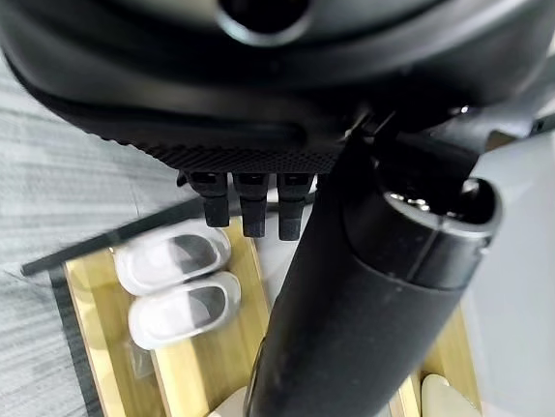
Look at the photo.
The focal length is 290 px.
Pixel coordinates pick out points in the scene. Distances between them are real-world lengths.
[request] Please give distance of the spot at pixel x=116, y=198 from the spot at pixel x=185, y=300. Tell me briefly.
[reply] Looks like 40 cm.
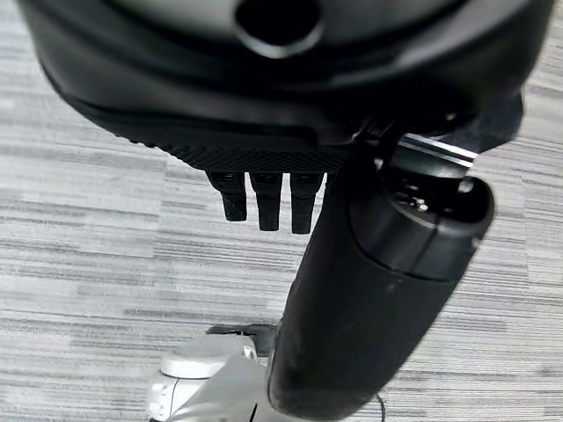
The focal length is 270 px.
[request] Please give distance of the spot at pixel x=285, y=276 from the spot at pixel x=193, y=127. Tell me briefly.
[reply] Looks like 60 cm.
